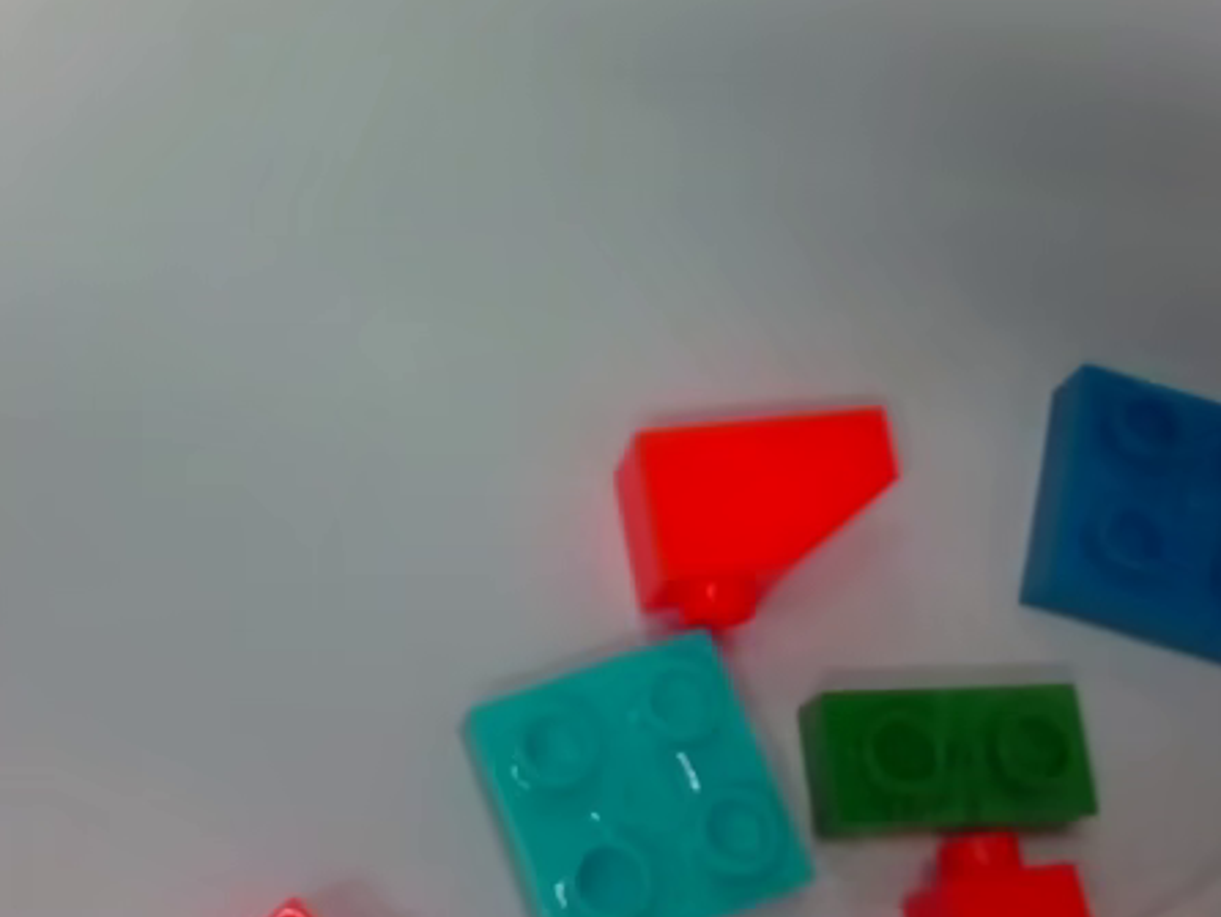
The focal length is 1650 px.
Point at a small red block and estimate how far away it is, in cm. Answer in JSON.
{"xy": [992, 915], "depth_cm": 18.0}
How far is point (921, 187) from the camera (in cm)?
22.9
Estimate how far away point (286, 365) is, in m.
0.21
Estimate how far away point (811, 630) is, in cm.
20.3
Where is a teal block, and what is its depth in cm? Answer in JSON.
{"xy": [639, 811], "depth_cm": 18.5}
